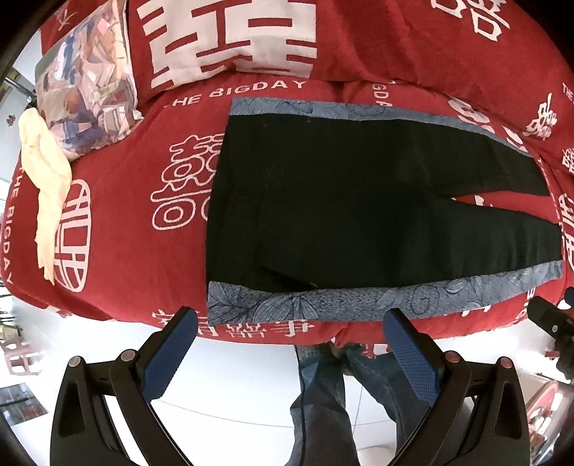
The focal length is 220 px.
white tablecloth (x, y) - no white tablecloth in this image
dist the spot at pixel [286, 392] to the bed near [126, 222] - 805 mm
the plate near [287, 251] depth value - not in frame
